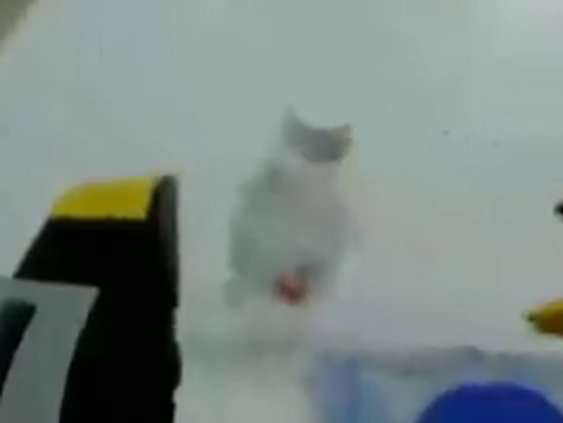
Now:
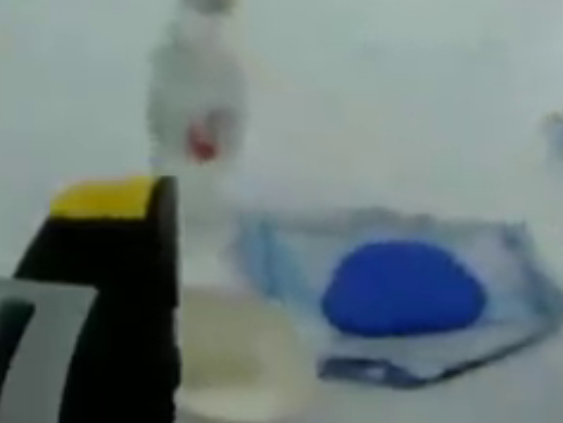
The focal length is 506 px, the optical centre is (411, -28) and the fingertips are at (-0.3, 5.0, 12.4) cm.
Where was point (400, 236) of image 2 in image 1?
[493, 377]
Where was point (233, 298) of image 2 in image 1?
out of view
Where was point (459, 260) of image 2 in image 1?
[553, 402]
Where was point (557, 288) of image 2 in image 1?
out of view
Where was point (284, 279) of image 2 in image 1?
[368, 419]
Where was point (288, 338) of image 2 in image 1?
out of view
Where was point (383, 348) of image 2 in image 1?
out of view
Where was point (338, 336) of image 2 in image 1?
out of view
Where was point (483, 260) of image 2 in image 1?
out of view
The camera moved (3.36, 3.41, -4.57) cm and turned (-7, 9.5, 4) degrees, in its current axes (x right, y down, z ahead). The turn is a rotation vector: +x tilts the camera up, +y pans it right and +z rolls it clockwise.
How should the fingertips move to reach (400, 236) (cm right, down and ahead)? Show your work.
In image 1: (493, 377)
Lens distortion: too large to triangulate
Depth ~ 31.6 cm
Right of the camera ~ -0.8 cm
Down from the camera ~ 18.2 cm
From the fingertips = (right, down, depth) - fingertips = (-0.8, 18.2, 31.6) - (-0.3, 5.0, 12.4) = (-0.5, 13.2, 19.2) cm
Between the fingers? no
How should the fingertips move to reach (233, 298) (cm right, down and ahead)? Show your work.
In image 1: out of view, so can't triangulate
Depth ~ 17.6 cm
Right of the camera ~ -7.7 cm
Down from the camera ~ 14.1 cm
From the fingertips = (right, down, depth) - fingertips = (-7.7, 14.1, 17.6) - (-0.3, 5.0, 12.4) = (-7.4, 9.1, 5.2) cm
Between the fingers? no
